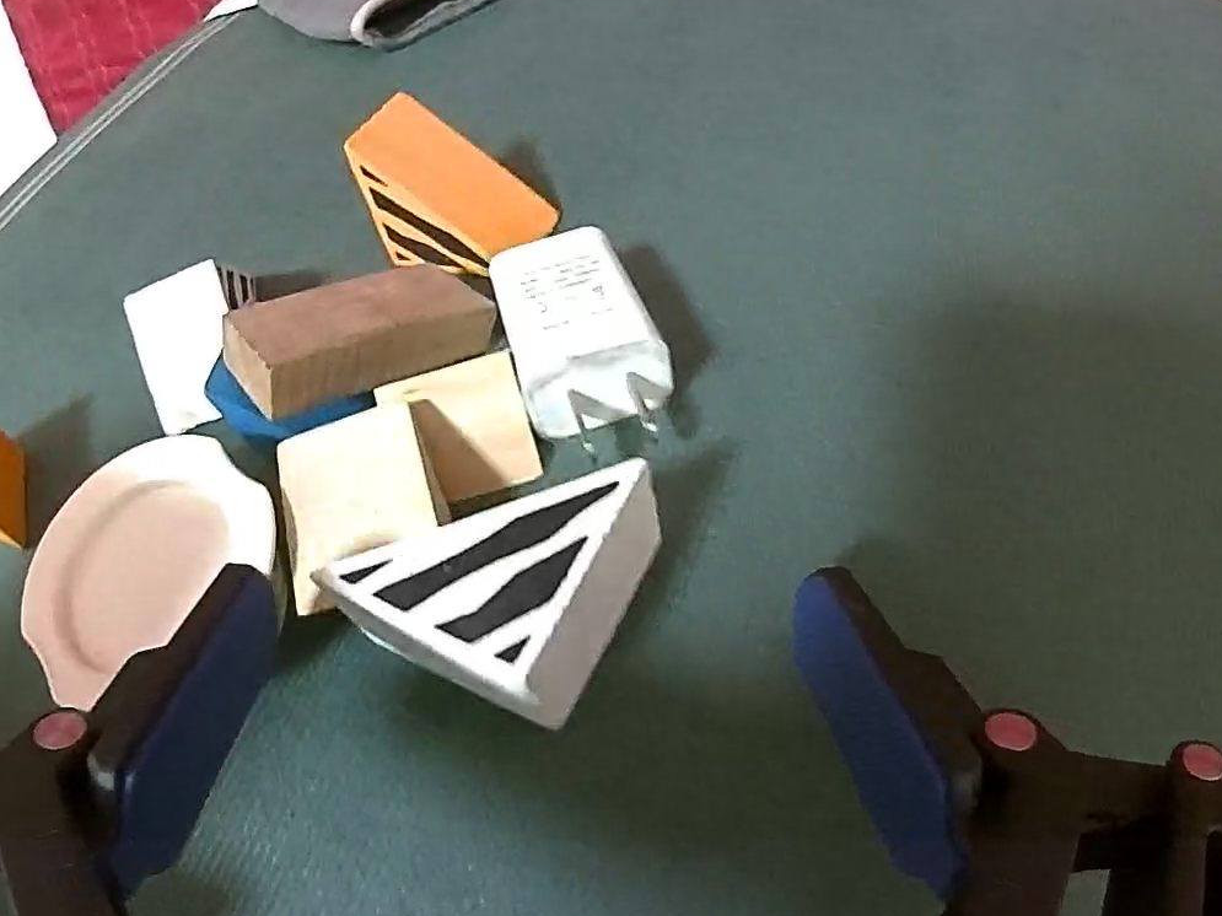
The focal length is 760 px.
Input: Identify the direction, left or right, in which the brown wooden block located at (356,335) must move to be horizontally centred in the picture.
Output: right
Input: Would a 5 cm gap between the fingers be too small for the white charger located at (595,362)?
Output: no
Input: Can you tell me if the brown wooden block located at (356,335) is right or left of the white charger in this shot?
Output: left
